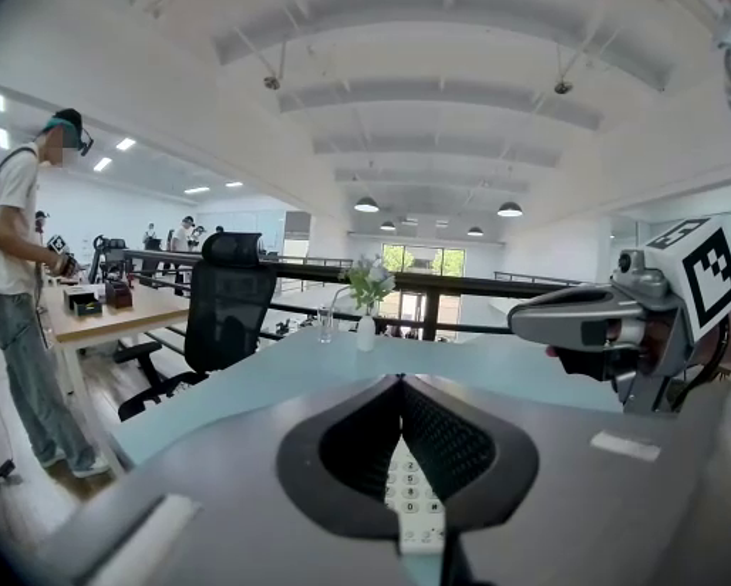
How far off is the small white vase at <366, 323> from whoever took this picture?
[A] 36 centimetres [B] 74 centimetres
B
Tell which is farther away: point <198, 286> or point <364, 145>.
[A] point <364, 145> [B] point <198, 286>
A
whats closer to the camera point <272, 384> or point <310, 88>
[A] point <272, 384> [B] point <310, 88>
A
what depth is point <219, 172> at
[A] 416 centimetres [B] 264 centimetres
B
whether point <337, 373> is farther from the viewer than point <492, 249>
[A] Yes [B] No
B
